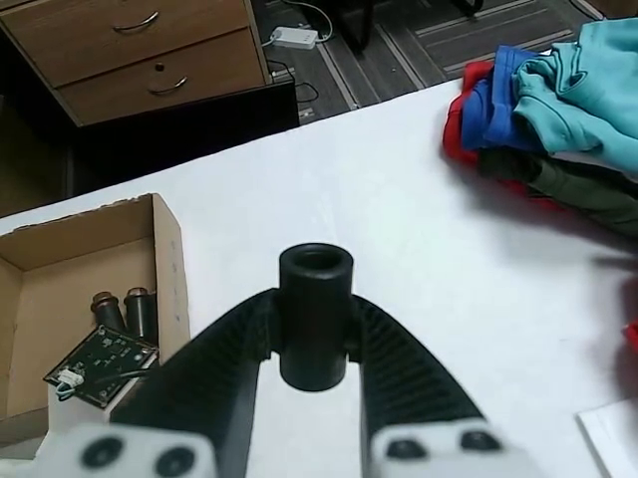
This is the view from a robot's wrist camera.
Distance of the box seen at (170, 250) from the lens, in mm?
~358 millimeters
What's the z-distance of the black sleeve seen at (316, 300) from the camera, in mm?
~122 millimeters
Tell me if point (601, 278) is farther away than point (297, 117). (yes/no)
No
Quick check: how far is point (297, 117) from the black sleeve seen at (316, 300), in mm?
~1068 millimeters
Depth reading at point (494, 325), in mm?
~327 millimeters
